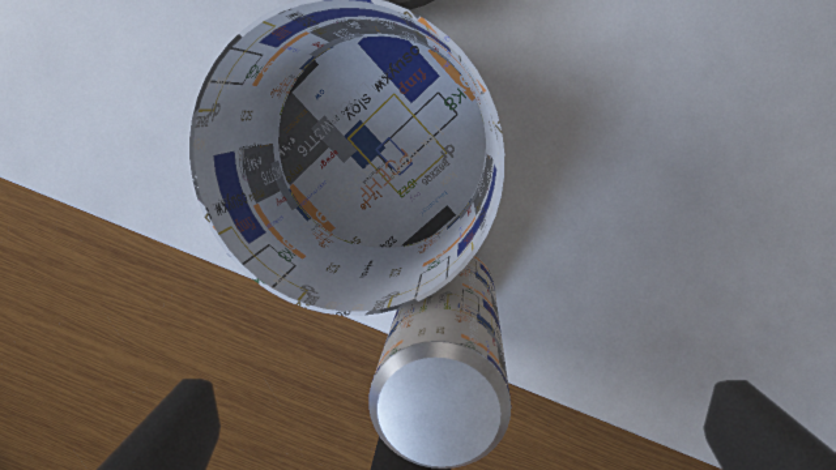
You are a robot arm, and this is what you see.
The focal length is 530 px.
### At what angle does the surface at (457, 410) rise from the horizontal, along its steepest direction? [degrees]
about 0°

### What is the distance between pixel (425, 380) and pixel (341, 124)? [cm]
about 16.2 centimeters

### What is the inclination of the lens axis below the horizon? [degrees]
about 75°

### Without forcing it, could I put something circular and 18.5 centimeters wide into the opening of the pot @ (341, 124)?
no

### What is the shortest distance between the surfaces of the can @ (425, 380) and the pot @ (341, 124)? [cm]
about 0.5 centimeters

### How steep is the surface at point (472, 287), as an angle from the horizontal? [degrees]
about 90°

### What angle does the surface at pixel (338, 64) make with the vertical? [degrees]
about 90°

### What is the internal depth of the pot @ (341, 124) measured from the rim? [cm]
about 9.1 centimeters

